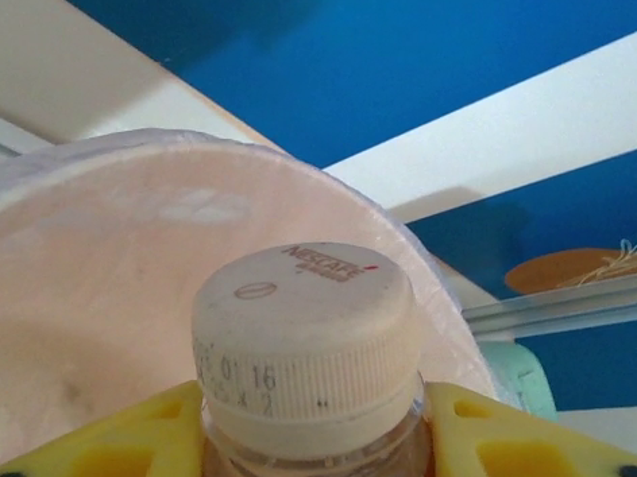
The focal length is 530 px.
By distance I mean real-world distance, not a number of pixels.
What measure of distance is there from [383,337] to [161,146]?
0.290ft

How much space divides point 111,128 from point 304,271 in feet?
1.30

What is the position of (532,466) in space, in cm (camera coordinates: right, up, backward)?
(2.8, -3.0, -7.2)

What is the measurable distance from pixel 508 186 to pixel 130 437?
45.2 cm

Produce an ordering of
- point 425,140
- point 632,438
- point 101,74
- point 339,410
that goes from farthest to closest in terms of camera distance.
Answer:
point 632,438
point 425,140
point 101,74
point 339,410

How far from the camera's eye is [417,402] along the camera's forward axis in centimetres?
8.2

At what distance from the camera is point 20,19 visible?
33.1cm

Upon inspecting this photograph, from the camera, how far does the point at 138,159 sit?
12.5 centimetres

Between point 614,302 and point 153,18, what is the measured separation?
1.957 feet

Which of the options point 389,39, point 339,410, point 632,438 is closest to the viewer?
point 339,410

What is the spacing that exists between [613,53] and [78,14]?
34.0 cm

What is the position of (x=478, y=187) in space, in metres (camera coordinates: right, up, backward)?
(0.144, 0.046, -0.479)

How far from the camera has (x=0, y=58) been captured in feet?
1.19

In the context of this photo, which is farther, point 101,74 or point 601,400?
point 601,400

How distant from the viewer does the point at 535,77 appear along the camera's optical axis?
1.164ft

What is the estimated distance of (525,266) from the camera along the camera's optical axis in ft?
2.03

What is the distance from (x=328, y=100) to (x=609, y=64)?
7.39 inches

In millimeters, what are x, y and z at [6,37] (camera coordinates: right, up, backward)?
(-209, 135, -344)

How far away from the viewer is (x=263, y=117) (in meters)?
0.41

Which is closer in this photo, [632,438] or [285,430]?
[285,430]

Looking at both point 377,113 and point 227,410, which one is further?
point 377,113

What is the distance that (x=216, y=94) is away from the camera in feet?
1.27

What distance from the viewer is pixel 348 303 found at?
68 mm
